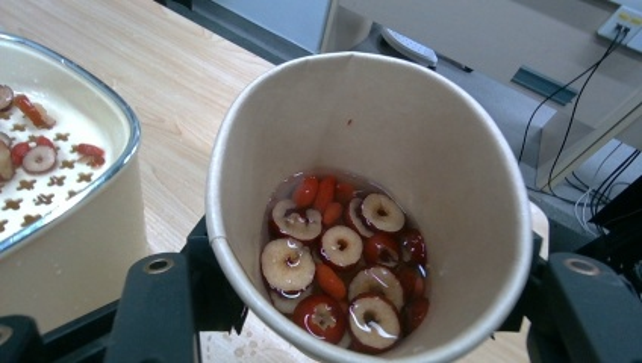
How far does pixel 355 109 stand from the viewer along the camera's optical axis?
4.75 inches

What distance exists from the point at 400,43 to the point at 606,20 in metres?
0.96

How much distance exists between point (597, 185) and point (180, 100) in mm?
1757

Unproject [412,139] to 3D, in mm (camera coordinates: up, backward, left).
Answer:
(15, -118, -33)

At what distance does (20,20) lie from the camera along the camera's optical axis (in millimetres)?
395

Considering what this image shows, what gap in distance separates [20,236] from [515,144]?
1.84 meters

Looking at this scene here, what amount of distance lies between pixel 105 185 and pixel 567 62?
55.82 inches

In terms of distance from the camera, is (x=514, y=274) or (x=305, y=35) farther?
(x=305, y=35)

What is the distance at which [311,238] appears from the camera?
0.366 feet

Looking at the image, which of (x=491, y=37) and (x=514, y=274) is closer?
(x=514, y=274)

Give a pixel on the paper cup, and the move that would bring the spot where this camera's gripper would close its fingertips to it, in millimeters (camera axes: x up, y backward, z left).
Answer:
[424,136], offset (22, 1, -27)

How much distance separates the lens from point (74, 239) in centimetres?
13.3

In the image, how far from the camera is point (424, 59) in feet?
5.94

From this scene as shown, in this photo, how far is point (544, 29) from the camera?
3.586 feet

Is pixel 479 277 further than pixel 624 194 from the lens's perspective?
No

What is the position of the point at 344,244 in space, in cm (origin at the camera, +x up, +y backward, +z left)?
(-2.2, -11.7, -0.9)

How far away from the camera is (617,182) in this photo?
1387 mm

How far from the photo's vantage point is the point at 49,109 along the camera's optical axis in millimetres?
181
